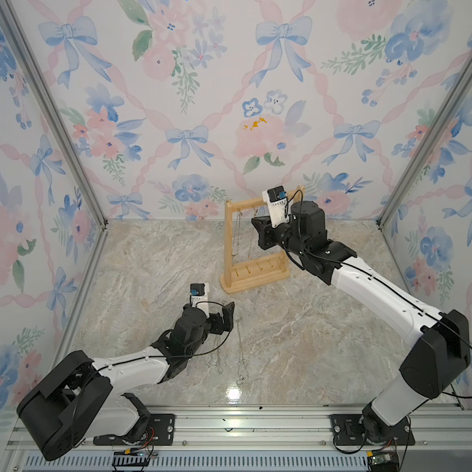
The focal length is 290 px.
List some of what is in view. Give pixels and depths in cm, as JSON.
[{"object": "silver necklace with bar pendant", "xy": [239, 212], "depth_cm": 77.9}]
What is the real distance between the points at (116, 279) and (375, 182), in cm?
103.6
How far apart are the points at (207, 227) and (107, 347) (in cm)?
58.3
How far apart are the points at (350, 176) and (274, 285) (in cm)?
51.0
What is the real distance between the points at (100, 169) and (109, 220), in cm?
25.4
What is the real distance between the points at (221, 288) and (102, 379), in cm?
59.9
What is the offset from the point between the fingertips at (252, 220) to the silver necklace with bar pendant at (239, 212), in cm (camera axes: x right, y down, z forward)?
-3.6, -1.9, -2.0
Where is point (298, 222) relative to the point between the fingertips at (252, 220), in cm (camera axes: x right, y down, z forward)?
7.8, 2.5, -18.9
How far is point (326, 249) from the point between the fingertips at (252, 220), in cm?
24.8
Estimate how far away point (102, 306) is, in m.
0.98
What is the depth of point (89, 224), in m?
1.19
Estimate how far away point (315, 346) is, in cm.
90.4
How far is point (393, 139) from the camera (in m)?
0.99
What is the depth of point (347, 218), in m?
1.26
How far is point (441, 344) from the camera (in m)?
0.44
